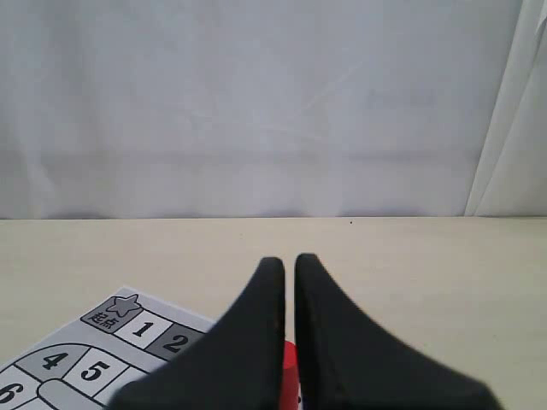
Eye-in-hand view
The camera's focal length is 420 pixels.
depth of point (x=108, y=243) Around 64.3 centimetres
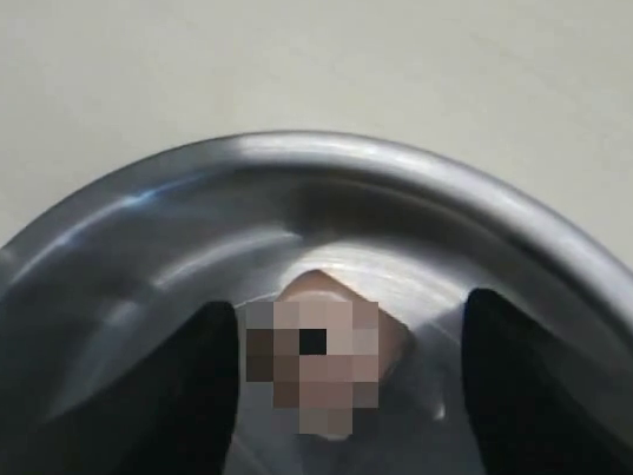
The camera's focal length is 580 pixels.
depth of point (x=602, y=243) Around 14.8 centimetres
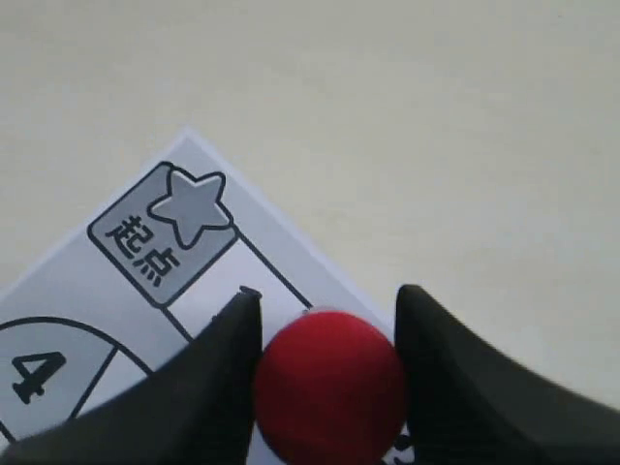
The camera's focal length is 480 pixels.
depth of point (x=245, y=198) Around 22.4 centimetres
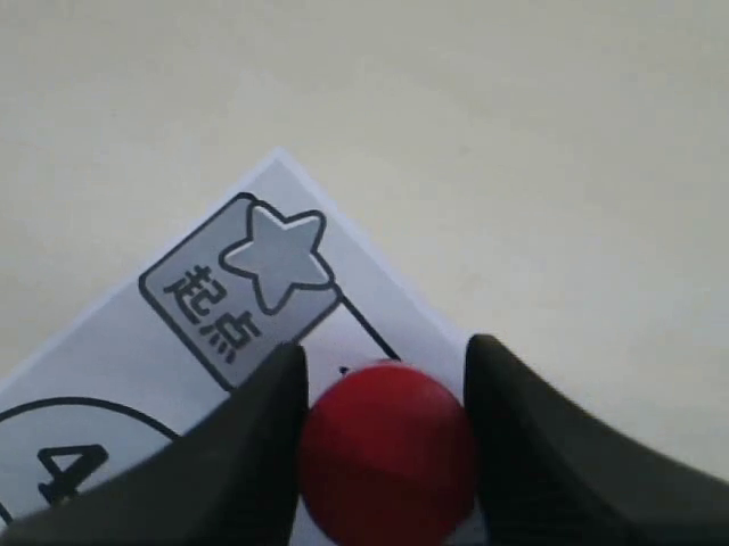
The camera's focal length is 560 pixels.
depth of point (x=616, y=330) Around 18.9 centimetres
